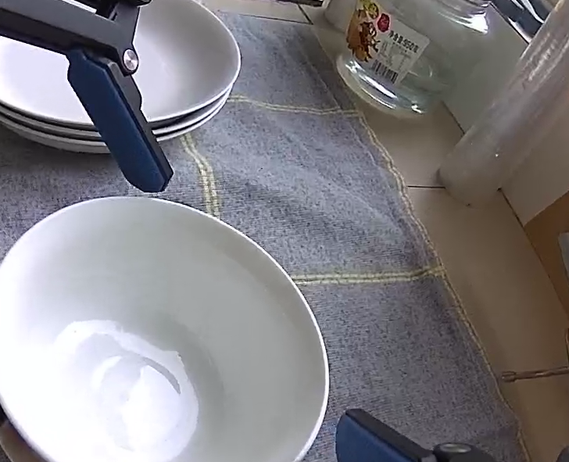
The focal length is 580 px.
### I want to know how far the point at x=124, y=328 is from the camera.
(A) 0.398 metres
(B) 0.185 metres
B

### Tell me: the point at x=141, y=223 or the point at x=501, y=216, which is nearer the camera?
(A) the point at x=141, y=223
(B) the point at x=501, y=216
A

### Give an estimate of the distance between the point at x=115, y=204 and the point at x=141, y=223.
0.011 metres

